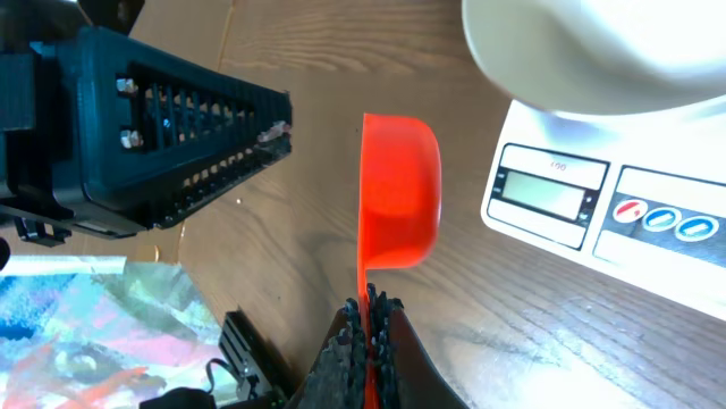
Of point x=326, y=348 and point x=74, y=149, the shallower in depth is point x=326, y=348.
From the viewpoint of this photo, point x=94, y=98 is 12 cm away.
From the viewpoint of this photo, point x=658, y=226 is 19 cm away.
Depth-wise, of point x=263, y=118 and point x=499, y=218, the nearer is point x=263, y=118.
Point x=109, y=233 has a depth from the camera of 17 cm.
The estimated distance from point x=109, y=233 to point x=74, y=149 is 6 cm.
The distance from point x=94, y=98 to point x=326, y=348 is 12 cm.
